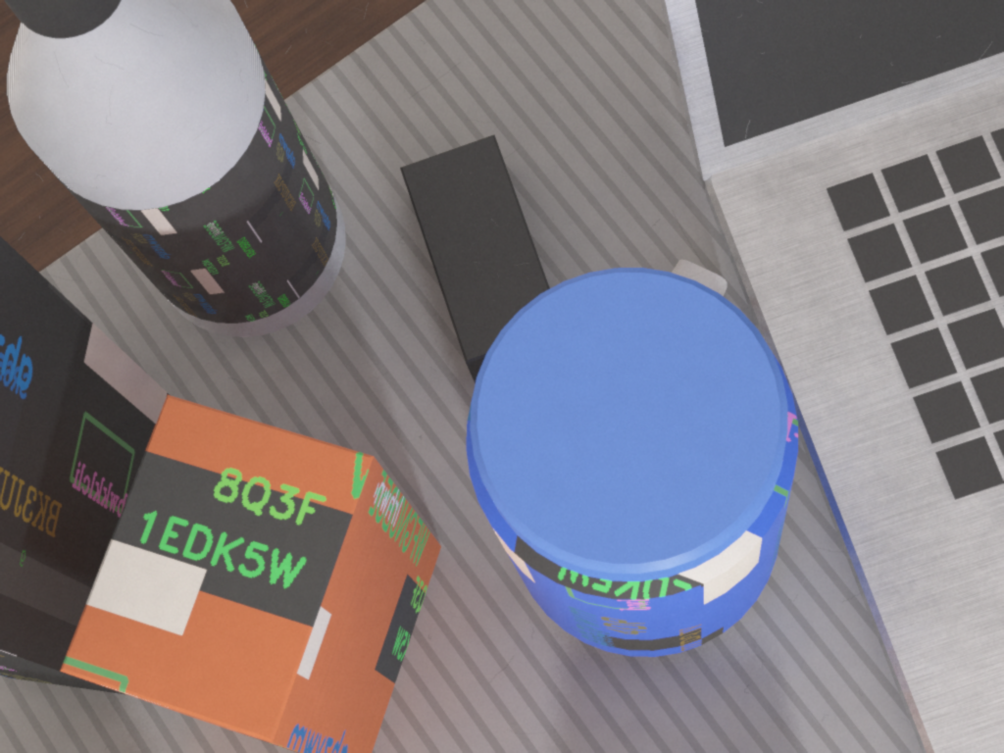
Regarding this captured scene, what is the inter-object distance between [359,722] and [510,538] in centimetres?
10.6

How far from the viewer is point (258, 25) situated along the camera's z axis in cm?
147.8

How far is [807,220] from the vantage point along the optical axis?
0.567 metres

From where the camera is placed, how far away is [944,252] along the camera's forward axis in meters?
0.557

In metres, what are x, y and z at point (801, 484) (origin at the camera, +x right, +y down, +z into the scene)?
(0.096, 0.035, 0.554)

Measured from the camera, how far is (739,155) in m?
0.572

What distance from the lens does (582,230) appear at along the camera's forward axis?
1.928 feet

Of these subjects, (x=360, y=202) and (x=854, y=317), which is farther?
(x=360, y=202)

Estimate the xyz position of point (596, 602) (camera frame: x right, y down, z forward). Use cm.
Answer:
(2.4, 5.8, 44.6)

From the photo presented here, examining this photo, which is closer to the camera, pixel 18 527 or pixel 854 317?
pixel 18 527

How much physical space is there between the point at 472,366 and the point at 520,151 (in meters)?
0.087

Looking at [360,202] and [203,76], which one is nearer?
[203,76]

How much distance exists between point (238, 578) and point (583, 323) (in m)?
0.109

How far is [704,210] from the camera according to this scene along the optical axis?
585 mm

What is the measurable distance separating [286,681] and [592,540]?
8.5 centimetres

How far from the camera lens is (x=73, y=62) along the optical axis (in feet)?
1.430

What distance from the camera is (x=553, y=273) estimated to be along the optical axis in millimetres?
584
